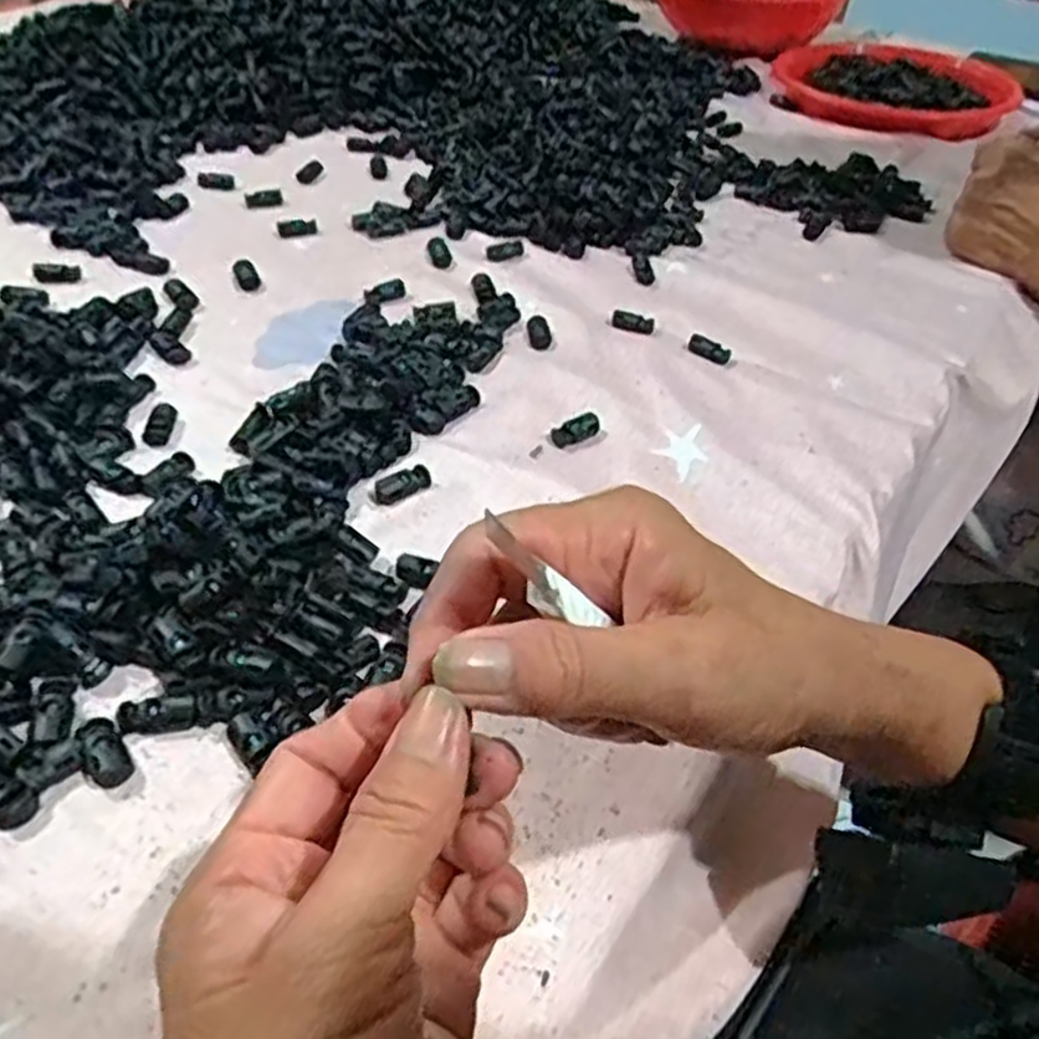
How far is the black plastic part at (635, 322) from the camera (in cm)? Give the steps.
Opposite edges: (611, 317), (654, 328)
Real size ≈ 2.9 cm
Size in the image = √((654 - 611)² + (328 - 317)²) = 44 px
Focal length ≈ 890 px
Distance from the camera = focal length · real size / size in the image = 890 · 2.9 / 44 = 58.7 cm
